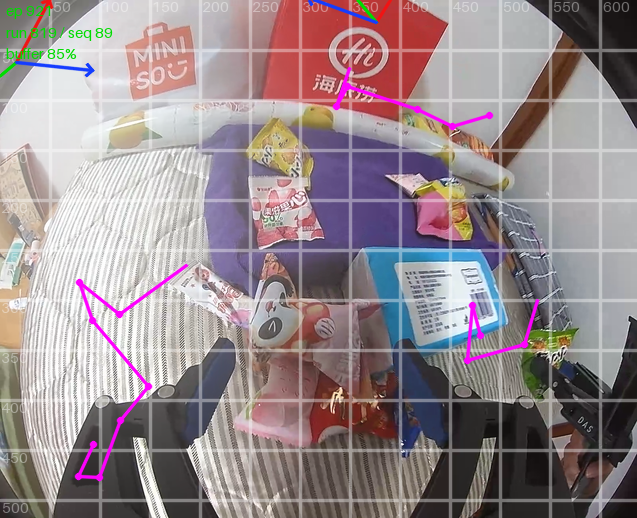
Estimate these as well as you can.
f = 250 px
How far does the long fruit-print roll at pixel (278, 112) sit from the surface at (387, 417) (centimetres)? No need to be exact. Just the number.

34

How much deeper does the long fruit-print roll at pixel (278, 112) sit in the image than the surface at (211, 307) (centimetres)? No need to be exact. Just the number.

9

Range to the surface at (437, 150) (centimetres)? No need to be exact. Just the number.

34

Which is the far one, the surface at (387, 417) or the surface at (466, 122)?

surface at (466, 122)

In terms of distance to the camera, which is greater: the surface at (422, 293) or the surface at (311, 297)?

surface at (311, 297)

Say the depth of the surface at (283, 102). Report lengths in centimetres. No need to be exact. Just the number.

25

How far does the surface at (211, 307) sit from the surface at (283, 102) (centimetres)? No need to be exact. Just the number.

26

